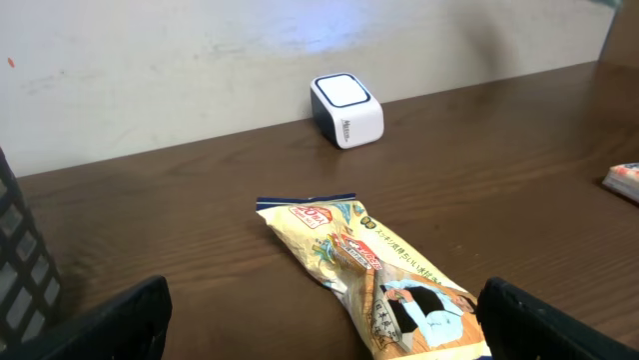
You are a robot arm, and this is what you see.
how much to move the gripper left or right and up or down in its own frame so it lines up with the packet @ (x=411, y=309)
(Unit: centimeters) right 5.7; down 8.9
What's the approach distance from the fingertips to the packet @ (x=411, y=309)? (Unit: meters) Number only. 0.076
